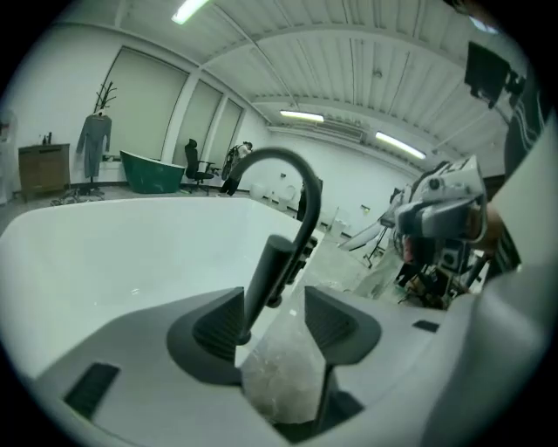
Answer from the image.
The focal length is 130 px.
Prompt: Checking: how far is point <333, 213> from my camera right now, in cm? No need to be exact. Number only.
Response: 377

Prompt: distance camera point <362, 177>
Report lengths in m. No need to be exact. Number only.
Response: 3.26

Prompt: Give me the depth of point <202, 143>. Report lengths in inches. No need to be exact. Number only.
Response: 106

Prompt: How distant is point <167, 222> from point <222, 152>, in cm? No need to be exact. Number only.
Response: 349

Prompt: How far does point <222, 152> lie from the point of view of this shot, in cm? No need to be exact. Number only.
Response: 327

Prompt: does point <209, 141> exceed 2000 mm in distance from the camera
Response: Yes

